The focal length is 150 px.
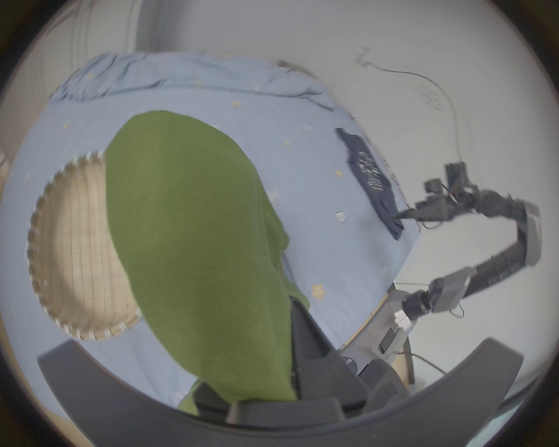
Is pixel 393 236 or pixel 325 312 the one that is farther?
pixel 393 236

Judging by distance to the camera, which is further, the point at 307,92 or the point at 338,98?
the point at 338,98

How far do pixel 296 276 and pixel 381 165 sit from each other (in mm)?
952

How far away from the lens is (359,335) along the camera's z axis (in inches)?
12.29

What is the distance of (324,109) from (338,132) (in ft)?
0.782

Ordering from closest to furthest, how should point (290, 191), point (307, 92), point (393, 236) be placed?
point (290, 191), point (393, 236), point (307, 92)

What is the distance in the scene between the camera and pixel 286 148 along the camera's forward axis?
446mm

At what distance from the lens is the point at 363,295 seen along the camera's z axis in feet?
1.221

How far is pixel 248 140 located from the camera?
389 mm

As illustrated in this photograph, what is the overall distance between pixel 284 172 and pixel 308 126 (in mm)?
343

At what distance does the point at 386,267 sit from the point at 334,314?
1.026ft

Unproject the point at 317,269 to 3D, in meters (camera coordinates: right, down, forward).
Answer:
(0.088, 0.107, 0.335)

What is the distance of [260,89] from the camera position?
1.699 feet

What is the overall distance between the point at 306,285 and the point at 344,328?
163 millimetres

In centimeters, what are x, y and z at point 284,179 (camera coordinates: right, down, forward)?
(1.4, -11.6, 39.2)

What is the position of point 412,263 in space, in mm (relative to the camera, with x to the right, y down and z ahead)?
(658, 199, 574)

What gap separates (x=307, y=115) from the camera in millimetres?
627

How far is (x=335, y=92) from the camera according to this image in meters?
1.041

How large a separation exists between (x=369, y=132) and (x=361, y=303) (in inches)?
46.40

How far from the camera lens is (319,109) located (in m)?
0.735

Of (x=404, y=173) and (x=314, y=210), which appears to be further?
(x=404, y=173)

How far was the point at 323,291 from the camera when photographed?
0.321 metres

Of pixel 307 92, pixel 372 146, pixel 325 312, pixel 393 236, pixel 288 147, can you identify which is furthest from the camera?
pixel 372 146
